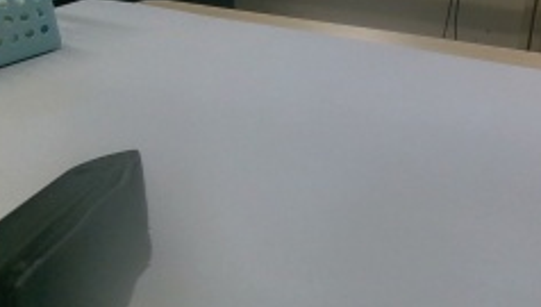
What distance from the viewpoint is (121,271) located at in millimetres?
84

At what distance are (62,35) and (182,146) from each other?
0.309 metres

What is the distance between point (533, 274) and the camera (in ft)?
0.653

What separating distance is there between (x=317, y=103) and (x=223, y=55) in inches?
5.37

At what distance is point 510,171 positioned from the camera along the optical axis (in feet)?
0.861

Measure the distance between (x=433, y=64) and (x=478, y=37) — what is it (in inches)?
45.50

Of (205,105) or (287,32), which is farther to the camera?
(287,32)

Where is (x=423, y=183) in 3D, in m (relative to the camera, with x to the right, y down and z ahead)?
(0.084, 0.016, 0.262)

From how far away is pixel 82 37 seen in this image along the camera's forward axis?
536 millimetres

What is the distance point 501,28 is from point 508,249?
4.460 feet

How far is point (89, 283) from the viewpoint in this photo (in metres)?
0.074

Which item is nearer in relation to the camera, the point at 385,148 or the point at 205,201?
the point at 205,201

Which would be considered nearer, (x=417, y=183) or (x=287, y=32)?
(x=417, y=183)

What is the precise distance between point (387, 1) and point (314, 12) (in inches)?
10.83

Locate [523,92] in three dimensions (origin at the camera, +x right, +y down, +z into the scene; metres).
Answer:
(0.189, -0.046, 0.346)

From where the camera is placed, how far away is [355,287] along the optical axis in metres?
0.205

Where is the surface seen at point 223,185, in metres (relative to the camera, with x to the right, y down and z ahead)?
(-0.024, 0.017, 0.277)

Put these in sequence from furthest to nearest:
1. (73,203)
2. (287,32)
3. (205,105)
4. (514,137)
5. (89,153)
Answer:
(287,32)
(205,105)
(89,153)
(514,137)
(73,203)

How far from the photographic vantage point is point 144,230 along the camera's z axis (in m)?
0.092

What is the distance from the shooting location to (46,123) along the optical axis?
14.39 inches

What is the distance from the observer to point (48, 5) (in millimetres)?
488

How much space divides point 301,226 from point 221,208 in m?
0.044

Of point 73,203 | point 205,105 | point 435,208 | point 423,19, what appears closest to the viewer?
point 73,203
